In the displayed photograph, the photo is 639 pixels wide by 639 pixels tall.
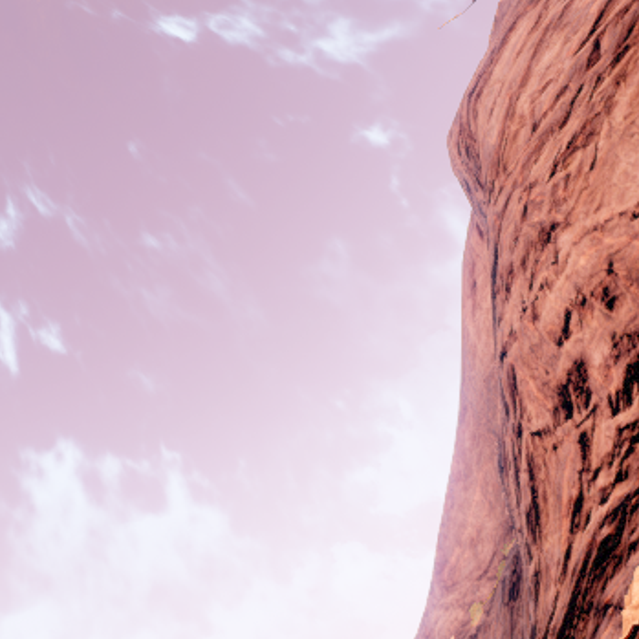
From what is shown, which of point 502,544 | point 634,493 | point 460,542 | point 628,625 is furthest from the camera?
point 460,542

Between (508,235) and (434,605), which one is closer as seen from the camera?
(508,235)

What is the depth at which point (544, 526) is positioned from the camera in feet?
16.8

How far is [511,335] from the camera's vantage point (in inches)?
237

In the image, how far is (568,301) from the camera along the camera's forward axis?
501cm

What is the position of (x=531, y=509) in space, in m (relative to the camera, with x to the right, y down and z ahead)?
(1.92, 1.80, 5.49)

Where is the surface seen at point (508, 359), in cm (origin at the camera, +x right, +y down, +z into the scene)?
(183, 47, 613)

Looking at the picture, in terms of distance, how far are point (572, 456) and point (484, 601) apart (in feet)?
43.6

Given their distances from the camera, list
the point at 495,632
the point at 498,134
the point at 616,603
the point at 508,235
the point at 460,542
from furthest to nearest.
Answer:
the point at 460,542, the point at 495,632, the point at 498,134, the point at 508,235, the point at 616,603

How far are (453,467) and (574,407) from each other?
1592 centimetres

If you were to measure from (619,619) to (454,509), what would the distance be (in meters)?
17.4

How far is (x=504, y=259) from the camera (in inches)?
254

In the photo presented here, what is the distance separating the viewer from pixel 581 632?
351 centimetres

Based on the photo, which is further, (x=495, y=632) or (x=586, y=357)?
(x=495, y=632)

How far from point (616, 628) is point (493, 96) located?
7.50 meters

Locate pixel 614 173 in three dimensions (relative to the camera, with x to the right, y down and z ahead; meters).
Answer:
(2.10, -0.99, 4.79)

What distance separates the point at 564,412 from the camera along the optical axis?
493 cm

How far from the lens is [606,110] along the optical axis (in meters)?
5.25

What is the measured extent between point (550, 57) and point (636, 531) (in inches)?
219

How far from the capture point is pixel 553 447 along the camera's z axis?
505 centimetres

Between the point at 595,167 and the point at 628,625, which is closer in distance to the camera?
the point at 628,625

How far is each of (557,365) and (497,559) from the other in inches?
527

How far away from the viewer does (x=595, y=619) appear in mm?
3329
